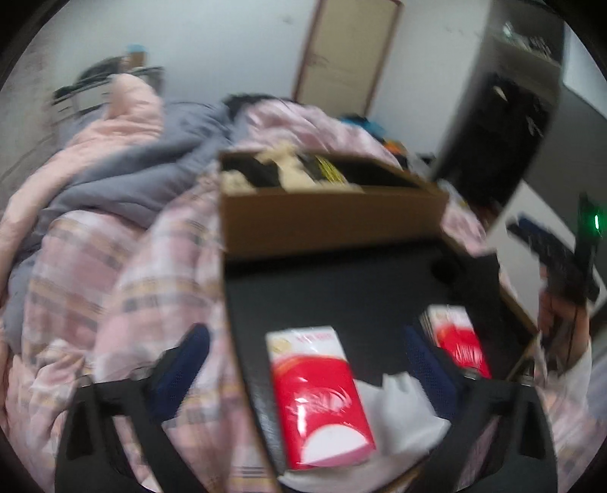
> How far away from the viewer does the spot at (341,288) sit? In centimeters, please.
around 23.1 centimetres
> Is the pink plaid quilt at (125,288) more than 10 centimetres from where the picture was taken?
yes
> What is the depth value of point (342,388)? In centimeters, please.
around 13.1 centimetres
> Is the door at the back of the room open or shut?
It looks shut.
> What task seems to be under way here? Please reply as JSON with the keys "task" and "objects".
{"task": "handling or sorting small packages using hand-held grippers", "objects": ["red and white packages", "cardboard box"]}
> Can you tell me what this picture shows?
A gripper's-eye view of a bedroom shows two red and white packages on a dark surface in front of a cardboard box, with rumpled bedding around them and a person's hand holding another device on the right.
